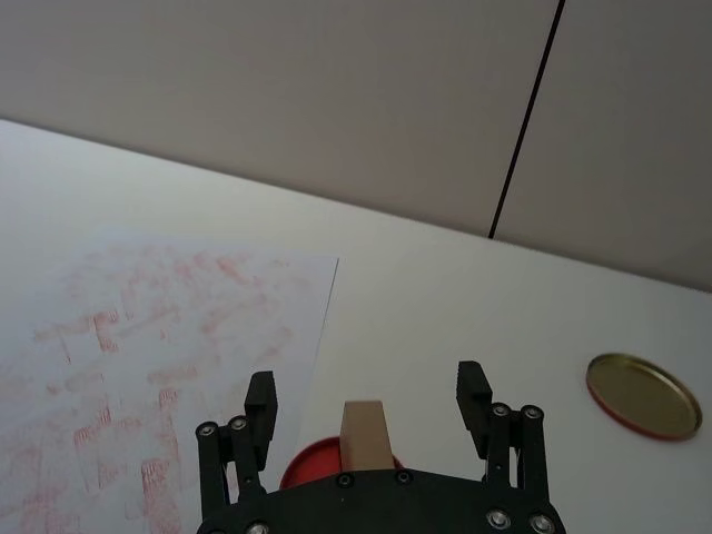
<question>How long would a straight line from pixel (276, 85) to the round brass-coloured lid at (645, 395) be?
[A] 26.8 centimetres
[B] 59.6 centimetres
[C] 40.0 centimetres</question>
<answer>C</answer>
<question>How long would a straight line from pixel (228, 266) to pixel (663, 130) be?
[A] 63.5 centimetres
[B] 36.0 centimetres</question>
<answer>B</answer>
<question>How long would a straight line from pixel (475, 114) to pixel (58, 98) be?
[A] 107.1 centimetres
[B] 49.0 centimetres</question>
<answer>B</answer>
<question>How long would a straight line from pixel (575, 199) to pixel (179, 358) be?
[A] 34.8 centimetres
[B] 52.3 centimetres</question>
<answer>A</answer>
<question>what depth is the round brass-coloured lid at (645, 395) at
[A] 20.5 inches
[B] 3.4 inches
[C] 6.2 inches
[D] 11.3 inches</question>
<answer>D</answer>
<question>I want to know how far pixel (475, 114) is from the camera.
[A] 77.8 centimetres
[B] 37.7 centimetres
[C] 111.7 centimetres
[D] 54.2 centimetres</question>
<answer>B</answer>
